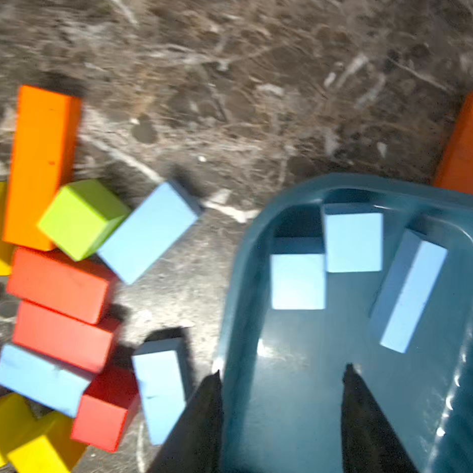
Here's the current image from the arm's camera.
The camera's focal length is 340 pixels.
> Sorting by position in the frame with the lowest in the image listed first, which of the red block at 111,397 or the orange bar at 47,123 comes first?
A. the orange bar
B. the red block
B
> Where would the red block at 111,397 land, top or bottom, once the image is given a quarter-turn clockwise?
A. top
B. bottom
A
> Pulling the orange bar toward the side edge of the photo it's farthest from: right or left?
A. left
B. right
B
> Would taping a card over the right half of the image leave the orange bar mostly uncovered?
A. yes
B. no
A
